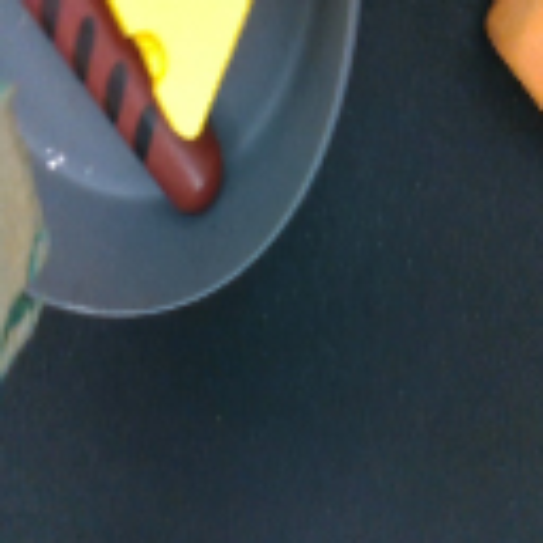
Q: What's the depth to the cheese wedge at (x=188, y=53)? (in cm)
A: About 14.3 cm from the camera.
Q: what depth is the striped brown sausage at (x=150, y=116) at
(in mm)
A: Somewhere near 150 mm.
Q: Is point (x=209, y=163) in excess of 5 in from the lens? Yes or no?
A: yes
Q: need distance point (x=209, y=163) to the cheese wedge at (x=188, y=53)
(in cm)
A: approx 2.5 cm
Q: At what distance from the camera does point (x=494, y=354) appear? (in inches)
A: About 7.4 in.
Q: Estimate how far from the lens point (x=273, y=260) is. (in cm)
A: 18.7 cm, roughly.
